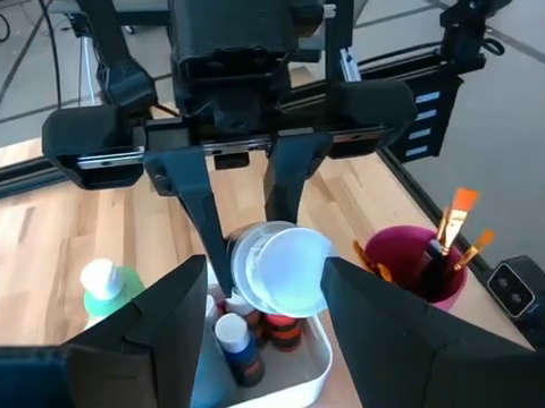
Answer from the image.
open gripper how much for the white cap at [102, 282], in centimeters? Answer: 3.4 cm
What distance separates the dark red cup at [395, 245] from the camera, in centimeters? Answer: 31.8 cm
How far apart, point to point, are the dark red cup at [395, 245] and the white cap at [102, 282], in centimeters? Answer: 24.5 cm
